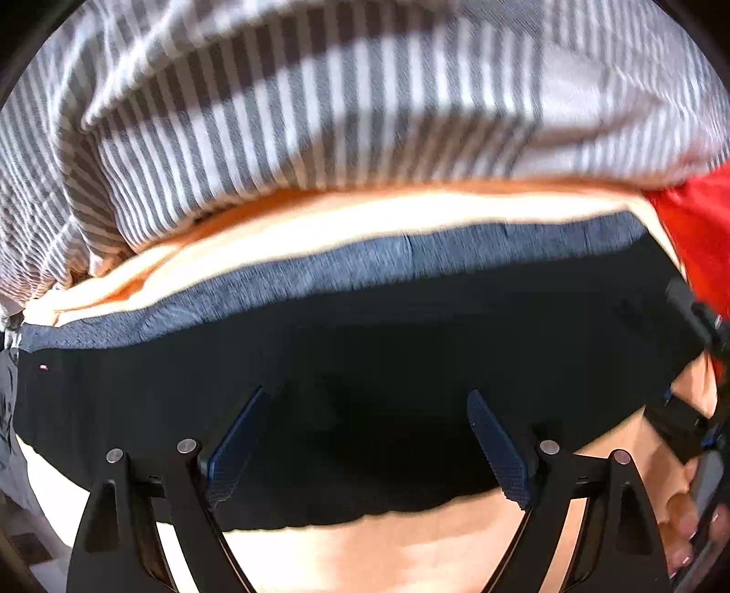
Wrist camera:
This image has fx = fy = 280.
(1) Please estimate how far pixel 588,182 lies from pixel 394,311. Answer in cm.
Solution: 21.1
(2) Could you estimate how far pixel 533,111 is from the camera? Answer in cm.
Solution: 10.7
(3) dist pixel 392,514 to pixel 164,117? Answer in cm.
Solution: 26.6
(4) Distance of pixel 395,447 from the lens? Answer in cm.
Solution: 14.2
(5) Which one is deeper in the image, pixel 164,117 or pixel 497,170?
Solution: pixel 497,170
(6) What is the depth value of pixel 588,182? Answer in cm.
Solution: 17.1
